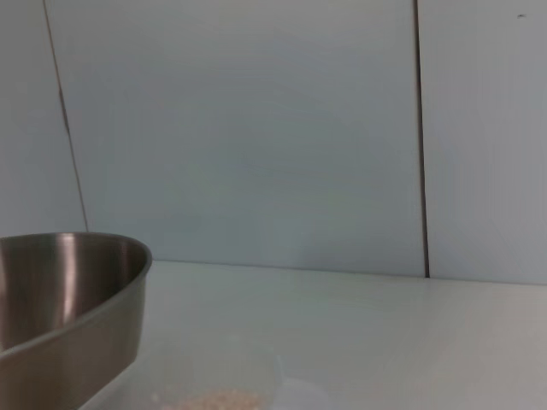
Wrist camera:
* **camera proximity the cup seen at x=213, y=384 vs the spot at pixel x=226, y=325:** The cup seen at x=213, y=384.
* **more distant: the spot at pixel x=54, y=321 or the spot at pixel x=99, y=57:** The spot at pixel x=99, y=57.
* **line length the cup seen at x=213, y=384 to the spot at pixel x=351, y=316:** 12.8 cm.
